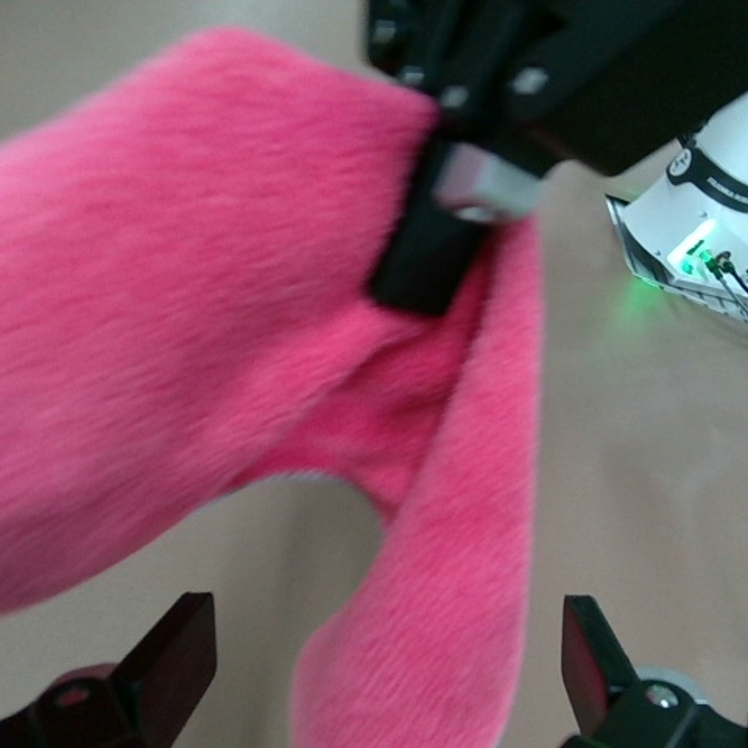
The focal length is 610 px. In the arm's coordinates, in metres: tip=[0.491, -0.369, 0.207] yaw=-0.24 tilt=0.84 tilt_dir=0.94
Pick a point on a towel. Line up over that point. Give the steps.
Towel: at (440, 625)
Going straight down, the gripper lands at: (390, 609)
Error right in the picture ≈ 0.010 m
Error up in the picture ≈ -0.007 m
Picture right, in the arm's axes = (cos(yaw), sin(yaw)) = (cos(-0.24), sin(-0.24)) = (0.971, -0.238)
Picture up, in the arm's axes = (-sin(yaw), cos(yaw)) = (0.238, 0.971)
Move = error right × picture right + error up × picture up = 0.010 × (0.971, -0.238) + (-0.007) × (0.238, 0.971) = (0.008, -0.009) m
New position = tip + move = (0.491, -0.369) + (0.008, -0.009) = (0.499, -0.378) m
Length of the move = √(0.008² + (-0.009)²) = 0.012 m
Lined up before moving (within 0.02 m)? 0.012 < 0.02, so yes
